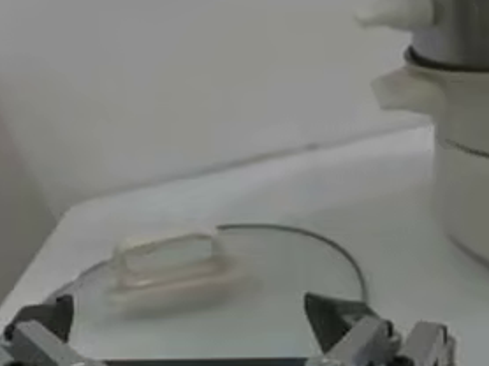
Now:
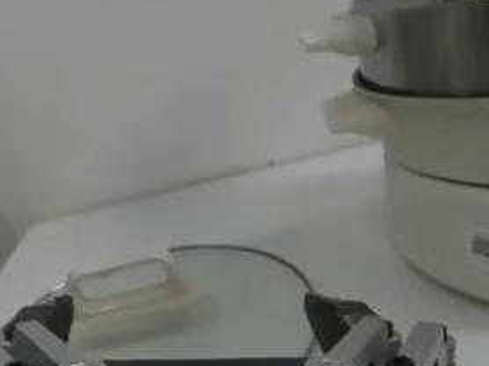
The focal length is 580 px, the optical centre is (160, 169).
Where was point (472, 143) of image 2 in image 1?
out of view
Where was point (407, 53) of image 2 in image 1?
[464, 27]
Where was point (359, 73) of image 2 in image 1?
[412, 49]
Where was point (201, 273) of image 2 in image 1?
[243, 251]
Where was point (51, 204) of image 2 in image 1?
[92, 183]
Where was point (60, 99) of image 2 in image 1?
[102, 78]
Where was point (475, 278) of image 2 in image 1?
out of view
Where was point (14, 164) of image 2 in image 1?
[56, 142]
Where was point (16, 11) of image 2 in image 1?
out of view
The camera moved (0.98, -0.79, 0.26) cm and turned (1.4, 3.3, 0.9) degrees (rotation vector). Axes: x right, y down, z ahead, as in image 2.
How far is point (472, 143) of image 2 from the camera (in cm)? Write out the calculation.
In image 1: out of view, so can't triangulate
Estimated depth ≈ 33.9 cm
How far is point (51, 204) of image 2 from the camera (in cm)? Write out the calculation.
In image 1: (92, 183)
Lens distortion: small
Corrected for the turn = (92, 183) rotated by (-1.4, -3.3, -0.9) degrees = (58, 199)
Disparity in x = 58 - 51 = 7 px, too small to triangulate
Estimated depth ≈ 81.2 cm
